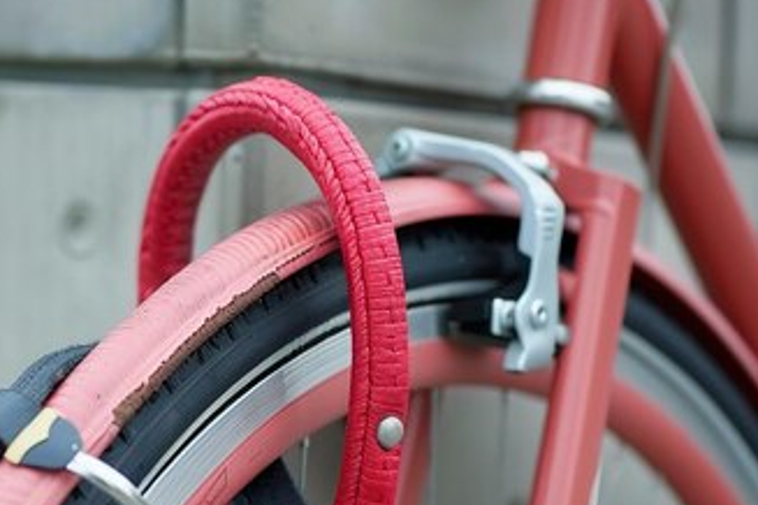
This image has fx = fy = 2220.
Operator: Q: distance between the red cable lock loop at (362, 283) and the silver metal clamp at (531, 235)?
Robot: 13.0 cm
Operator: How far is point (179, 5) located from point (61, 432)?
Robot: 35.8 cm
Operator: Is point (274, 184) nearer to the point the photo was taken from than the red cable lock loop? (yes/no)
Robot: No
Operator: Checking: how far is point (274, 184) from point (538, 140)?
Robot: 13.3 cm
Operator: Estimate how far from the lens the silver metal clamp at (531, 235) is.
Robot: 89.0 cm
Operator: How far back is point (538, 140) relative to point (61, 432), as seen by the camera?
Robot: 23.3 cm
